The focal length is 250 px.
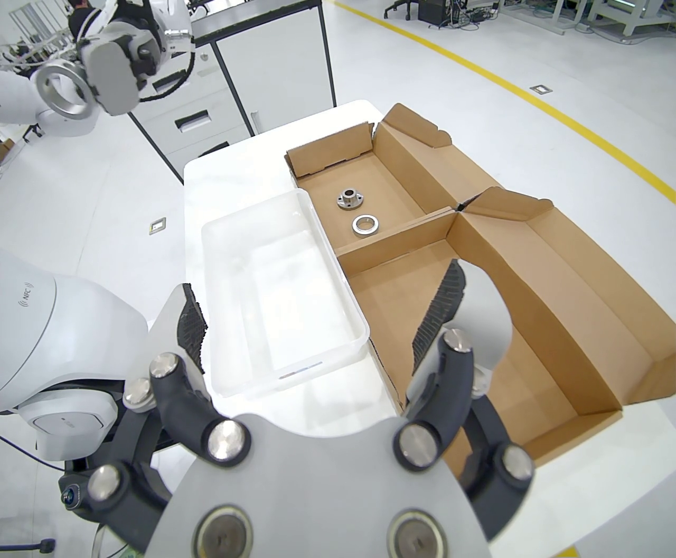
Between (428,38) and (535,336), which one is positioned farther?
(428,38)

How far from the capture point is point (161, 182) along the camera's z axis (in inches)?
75.88

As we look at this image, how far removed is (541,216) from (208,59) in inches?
41.34

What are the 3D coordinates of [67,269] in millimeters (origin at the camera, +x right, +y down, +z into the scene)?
(-1732, 3, 1639)

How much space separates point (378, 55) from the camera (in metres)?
2.58

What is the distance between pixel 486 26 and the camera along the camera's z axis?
253.4 cm

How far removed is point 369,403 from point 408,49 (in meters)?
3.40

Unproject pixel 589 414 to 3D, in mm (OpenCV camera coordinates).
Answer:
(308, 169, 265)

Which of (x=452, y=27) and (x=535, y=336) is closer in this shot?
(x=535, y=336)

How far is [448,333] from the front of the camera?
0.08m

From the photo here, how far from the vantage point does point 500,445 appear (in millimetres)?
65

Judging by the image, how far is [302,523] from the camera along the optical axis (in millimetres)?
46

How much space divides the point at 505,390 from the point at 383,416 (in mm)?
162

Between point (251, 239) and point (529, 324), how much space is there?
482 mm

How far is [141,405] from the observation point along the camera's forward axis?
74 millimetres

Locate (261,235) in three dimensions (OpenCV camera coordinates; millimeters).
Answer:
(-131, -68, 513)

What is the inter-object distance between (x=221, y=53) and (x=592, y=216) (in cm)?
175.7

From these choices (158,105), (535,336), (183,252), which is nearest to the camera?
(535,336)

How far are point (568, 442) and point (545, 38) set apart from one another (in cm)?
365.0

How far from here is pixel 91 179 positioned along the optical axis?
7.339 feet

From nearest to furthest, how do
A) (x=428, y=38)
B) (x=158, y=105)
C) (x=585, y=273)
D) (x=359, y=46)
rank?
(x=585, y=273) → (x=158, y=105) → (x=428, y=38) → (x=359, y=46)

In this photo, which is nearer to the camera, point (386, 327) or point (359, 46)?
point (386, 327)

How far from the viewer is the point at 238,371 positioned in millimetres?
396
